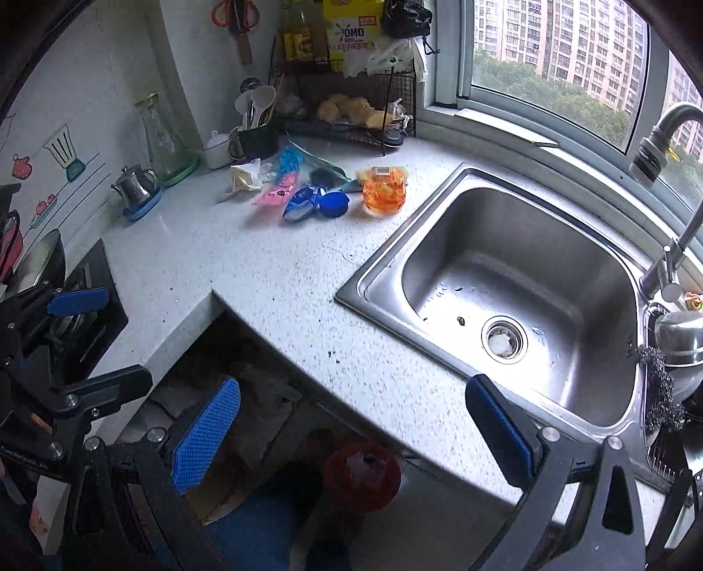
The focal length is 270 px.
**Question:** Nearer to camera: the spot at (266, 307), or the spot at (501, 259)? Answer in JSON.
**Answer:** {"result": "spot at (266, 307)"}

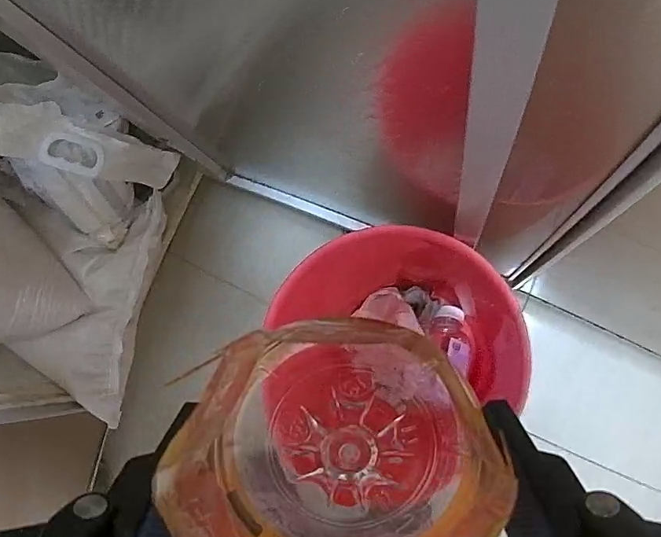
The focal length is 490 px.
**Question:** Nearer to camera: the spot at (130, 137), or the spot at (169, 330)? Answer in JSON.
**Answer:** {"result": "spot at (130, 137)"}

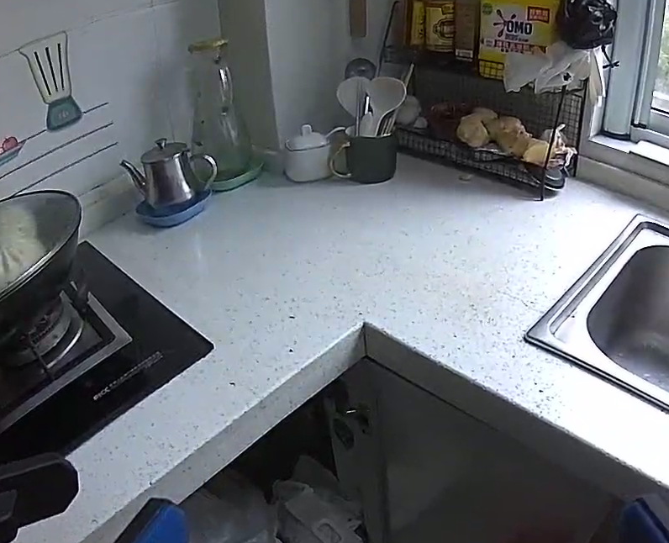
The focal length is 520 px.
**Question:** Nearer to camera: the spot at (589, 29), or the spot at (71, 210)? Answer in JSON.
**Answer:** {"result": "spot at (71, 210)"}

